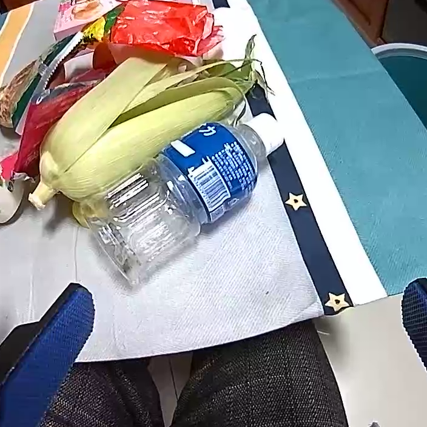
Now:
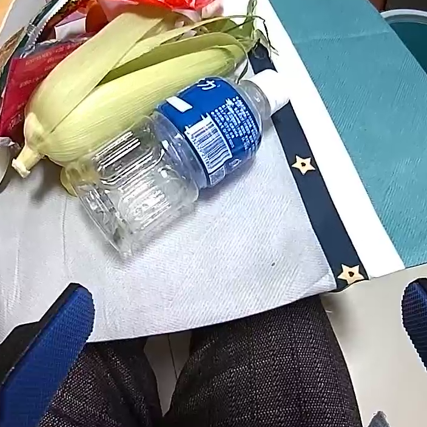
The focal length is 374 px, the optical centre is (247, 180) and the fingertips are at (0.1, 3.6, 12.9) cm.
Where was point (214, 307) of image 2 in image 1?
[214, 331]
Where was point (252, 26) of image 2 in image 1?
[250, 68]
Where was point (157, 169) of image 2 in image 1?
[163, 208]
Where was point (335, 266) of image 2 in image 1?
[322, 294]
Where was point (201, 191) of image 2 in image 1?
[203, 226]
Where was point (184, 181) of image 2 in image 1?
[187, 218]
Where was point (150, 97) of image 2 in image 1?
[156, 139]
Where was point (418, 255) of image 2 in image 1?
[400, 284]
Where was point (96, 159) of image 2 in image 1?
[107, 197]
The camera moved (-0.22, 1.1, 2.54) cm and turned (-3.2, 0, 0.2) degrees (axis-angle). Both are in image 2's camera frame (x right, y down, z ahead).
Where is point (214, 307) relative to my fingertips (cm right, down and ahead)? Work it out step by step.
In image 1: (214, 331)
Lens distortion: too large to triangulate
Depth by eye ≈ 21.5 cm
Right of the camera ≈ -2.0 cm
Down from the camera ≈ 7.6 cm
From the fingertips = (right, down, depth) − fingertips = (-2.0, 7.6, 21.5) − (0.1, 3.6, 12.9) = (-2.1, 4.0, 8.6) cm
Between the fingers? no
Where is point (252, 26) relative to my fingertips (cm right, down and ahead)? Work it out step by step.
In image 1: (250, 68)
Lens distortion: too large to triangulate
Depth by eye ≈ 31.7 cm
Right of the camera ≈ 0.5 cm
Down from the camera ≈ -13.9 cm
From the fingertips = (right, down, depth) − fingertips = (0.5, -13.9, 31.7) − (0.1, 3.6, 12.9) = (0.4, -17.5, 18.8) cm
Between the fingers? no
